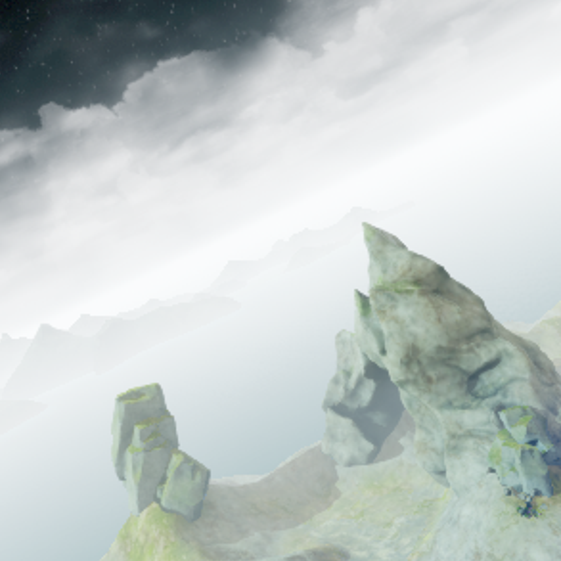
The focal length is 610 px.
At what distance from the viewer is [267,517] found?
81.3m

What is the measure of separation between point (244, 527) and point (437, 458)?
25708 millimetres

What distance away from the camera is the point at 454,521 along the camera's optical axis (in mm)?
63209

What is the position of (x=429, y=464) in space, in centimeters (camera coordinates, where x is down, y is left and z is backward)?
(2006, -1585, -7246)

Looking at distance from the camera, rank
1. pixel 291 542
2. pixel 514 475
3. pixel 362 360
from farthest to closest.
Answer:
pixel 362 360
pixel 291 542
pixel 514 475

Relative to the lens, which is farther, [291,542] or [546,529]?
[291,542]

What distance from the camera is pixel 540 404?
6635 cm

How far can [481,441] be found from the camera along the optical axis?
65.5 m

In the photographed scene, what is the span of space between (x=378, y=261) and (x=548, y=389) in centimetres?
2145

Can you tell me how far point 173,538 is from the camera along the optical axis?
245 ft

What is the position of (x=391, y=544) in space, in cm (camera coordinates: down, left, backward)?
(2773, -1108, -6927)

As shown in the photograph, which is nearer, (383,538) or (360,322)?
(383,538)

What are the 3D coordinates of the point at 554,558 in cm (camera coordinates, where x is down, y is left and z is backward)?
(2246, -2180, -5538)

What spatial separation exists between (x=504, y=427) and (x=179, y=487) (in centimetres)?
3939

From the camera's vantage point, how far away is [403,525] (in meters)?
72.0

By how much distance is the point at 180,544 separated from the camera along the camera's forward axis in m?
74.0

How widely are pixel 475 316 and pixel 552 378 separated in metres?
9.72

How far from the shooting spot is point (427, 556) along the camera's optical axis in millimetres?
62805

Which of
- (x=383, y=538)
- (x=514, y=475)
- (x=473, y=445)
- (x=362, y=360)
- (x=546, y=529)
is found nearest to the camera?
(x=546, y=529)

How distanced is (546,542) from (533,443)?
32.5 feet

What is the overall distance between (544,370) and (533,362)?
1309mm

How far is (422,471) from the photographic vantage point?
79.8 m

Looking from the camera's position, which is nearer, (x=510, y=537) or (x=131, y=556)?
(x=510, y=537)
